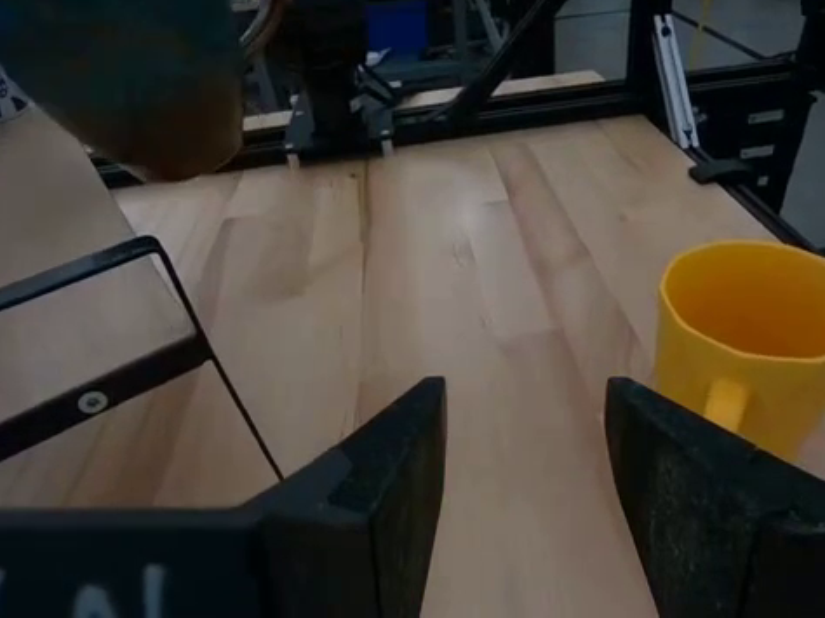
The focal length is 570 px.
1. How far laterally do the gripper fingers have to travel to be aligned with the orange mug?
A) right by 0.140 m
B) left by 0.140 m
A) right by 0.140 m
2. Compute the distance along the gripper's forward axis from the finger tips to the orange mug.
A) 0.356 m
B) 0.178 m
B) 0.178 m
